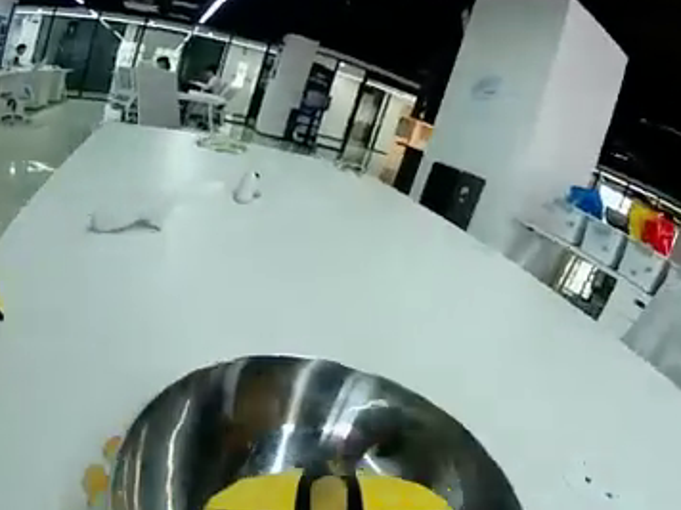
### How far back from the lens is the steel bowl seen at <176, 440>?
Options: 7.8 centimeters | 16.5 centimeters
16.5 centimeters

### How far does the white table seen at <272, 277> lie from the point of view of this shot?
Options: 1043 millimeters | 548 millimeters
548 millimeters

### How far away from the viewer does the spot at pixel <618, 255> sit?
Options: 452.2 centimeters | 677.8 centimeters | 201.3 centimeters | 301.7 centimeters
201.3 centimeters

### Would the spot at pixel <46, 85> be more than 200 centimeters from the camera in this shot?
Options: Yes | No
Yes

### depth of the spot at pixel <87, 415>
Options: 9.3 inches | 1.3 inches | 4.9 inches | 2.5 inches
9.3 inches

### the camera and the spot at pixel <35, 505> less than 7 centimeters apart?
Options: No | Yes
No

